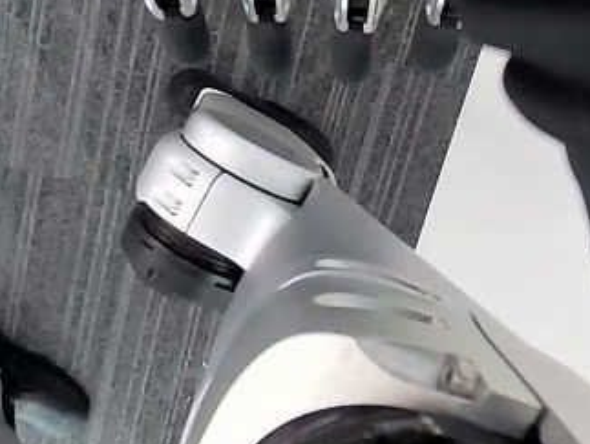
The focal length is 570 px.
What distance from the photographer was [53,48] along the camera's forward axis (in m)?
0.607

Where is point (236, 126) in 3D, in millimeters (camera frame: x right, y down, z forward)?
(-30, -50, 305)

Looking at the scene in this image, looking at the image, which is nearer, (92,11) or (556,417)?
(556,417)

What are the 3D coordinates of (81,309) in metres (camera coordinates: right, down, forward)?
(-0.243, 0.100, 0.702)

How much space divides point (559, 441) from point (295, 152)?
245 millimetres

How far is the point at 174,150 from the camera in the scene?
297 mm

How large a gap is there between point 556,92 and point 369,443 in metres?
0.063

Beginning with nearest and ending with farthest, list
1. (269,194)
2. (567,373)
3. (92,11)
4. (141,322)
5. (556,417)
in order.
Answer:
1. (556,417)
2. (567,373)
3. (269,194)
4. (92,11)
5. (141,322)

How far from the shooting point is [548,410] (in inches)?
3.79

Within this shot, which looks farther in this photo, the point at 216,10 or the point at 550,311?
the point at 216,10

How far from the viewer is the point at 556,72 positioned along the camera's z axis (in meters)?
0.063

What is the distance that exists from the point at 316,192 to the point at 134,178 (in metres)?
0.426

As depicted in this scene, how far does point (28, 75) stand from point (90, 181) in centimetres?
12.3

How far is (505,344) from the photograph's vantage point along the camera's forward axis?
0.119 m

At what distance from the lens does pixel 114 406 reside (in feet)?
2.454

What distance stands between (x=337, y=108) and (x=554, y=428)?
1.931ft

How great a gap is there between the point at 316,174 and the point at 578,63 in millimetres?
252

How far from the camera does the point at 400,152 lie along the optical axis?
685 millimetres

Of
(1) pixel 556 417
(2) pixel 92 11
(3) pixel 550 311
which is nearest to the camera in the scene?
(1) pixel 556 417

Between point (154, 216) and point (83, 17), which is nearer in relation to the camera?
point (154, 216)

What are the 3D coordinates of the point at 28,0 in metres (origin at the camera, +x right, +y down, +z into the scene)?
(-0.260, -0.218, 0.591)

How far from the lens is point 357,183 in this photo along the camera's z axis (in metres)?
0.690

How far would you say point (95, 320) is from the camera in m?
0.708
